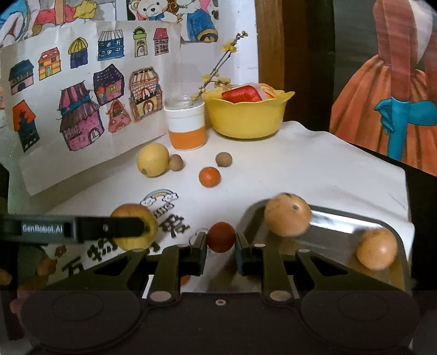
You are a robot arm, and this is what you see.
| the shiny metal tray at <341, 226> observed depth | 0.216 m |
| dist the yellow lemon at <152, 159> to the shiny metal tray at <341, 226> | 0.292 m |
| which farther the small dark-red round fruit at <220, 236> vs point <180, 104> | point <180, 104> |
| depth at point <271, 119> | 0.398 m |
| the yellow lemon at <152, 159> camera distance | 0.317 m |
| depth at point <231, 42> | 0.334 m |
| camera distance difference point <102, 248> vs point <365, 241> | 0.052 m |
